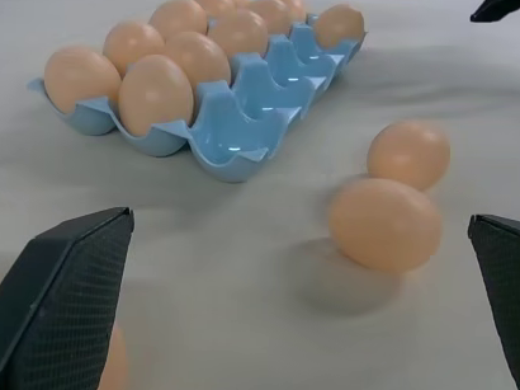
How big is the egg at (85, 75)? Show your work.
Real size ≈ 3.8 cm
Opposite edges: (44, 85), (116, 68)
Size in pixels = √((116 − 44)² + (85 − 68)²) = 74 px
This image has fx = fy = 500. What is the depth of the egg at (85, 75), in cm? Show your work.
Distance from the camera = focal length × real size ÷ size in pixels = 500 × 3.8 ÷ 74 = 25.7 cm
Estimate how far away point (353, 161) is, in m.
0.293
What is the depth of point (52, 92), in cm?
26.0
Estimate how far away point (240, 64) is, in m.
0.298
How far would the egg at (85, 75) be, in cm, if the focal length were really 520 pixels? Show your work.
Distance from the camera = focal length × real size ÷ size in pixels = 520 × 3.8 ÷ 74 = 26.7 cm
